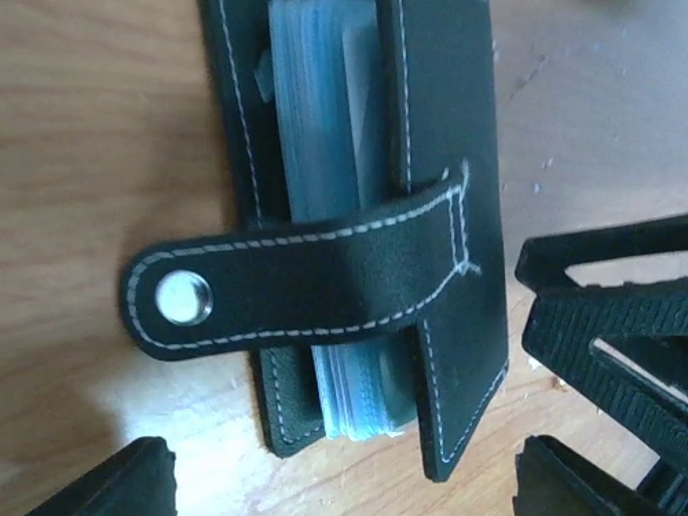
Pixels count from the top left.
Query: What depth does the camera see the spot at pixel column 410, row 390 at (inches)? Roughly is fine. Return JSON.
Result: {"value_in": 5}
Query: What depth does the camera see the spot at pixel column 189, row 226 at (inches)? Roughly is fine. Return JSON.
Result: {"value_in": 4}
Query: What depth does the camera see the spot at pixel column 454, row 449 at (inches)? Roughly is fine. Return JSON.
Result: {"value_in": 5}
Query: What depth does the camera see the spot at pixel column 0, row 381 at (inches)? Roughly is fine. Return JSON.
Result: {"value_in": 3}
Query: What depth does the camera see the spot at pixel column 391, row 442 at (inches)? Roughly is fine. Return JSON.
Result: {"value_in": 6}
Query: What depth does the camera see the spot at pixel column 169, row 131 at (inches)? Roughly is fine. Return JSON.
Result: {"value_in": 4}
